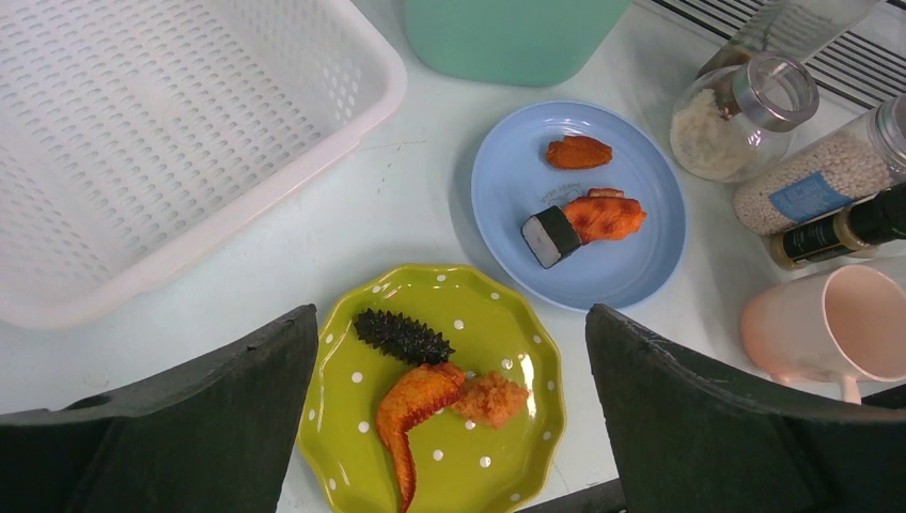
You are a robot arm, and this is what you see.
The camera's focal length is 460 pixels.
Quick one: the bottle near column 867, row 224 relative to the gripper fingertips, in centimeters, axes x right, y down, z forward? (33.3, -4.5, 21.8)
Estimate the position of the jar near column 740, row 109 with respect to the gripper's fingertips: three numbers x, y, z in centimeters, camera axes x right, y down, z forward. (23.8, -14.2, 23.0)
